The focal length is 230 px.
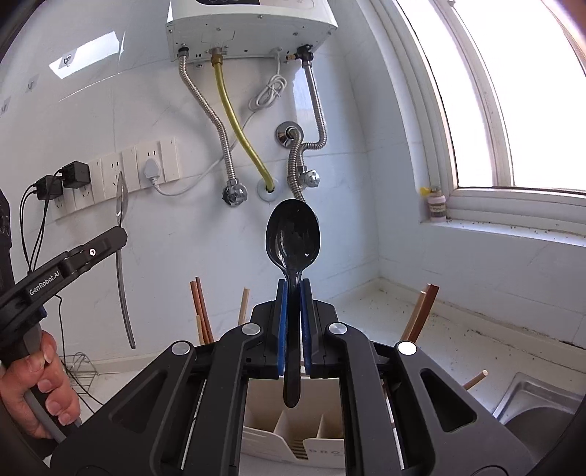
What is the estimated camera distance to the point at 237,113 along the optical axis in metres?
0.422

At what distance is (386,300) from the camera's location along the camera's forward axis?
0.561 m

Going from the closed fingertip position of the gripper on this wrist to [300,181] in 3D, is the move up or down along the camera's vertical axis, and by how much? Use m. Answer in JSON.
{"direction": "up", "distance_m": 0.133}

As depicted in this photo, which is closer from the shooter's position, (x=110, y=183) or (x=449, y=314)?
(x=110, y=183)

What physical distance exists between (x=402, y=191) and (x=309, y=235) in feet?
1.465

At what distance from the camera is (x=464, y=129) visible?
36.3cm

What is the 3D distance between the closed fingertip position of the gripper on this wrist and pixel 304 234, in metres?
0.035

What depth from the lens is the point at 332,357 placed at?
0.227 ft

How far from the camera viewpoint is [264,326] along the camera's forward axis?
0.084m

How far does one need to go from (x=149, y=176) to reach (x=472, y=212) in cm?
66.3

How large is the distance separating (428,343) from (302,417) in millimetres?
311

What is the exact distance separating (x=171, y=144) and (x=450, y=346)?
26.84 inches

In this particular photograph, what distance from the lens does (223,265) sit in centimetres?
45.7

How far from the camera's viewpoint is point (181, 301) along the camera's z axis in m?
0.429

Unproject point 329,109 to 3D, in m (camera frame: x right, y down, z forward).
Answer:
(0.097, -0.310, 0.507)

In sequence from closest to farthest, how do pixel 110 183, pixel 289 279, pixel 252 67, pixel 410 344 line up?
pixel 410 344 → pixel 289 279 → pixel 110 183 → pixel 252 67

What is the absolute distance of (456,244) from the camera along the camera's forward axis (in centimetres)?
37.3

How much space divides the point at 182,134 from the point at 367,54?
0.494 meters

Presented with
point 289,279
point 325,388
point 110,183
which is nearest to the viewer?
point 289,279

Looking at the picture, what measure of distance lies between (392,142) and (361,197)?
167 mm

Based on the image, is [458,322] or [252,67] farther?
[252,67]

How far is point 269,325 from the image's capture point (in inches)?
3.32

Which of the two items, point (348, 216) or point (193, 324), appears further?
point (348, 216)

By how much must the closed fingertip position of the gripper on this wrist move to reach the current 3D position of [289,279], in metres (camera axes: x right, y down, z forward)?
(-0.002, -0.009, -0.004)

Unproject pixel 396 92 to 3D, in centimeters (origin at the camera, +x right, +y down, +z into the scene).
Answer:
(24.3, -32.2, 40.6)

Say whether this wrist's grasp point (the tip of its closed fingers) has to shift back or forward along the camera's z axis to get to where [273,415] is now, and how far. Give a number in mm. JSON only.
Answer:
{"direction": "forward", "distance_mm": 73}

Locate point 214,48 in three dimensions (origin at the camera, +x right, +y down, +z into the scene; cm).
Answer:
(-16.0, -37.8, 33.1)
